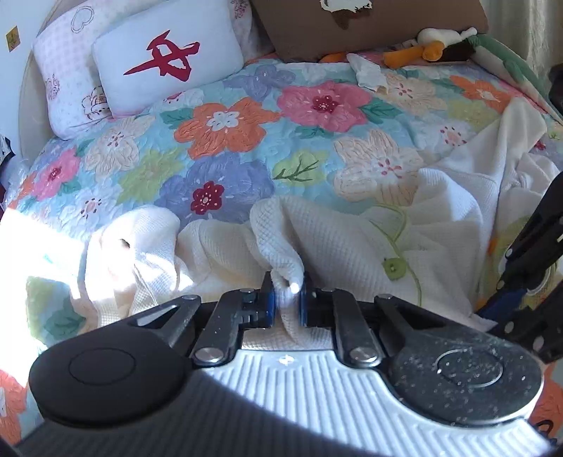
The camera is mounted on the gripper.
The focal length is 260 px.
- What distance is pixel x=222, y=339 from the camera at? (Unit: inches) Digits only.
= 2.6
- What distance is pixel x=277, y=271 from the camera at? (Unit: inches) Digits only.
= 4.8
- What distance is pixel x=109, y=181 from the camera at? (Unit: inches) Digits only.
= 14.6
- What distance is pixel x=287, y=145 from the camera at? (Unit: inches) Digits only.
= 13.4
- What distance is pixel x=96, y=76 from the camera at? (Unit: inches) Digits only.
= 18.4
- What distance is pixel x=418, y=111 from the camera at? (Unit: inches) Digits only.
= 14.9
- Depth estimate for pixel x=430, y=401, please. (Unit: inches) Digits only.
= 1.6
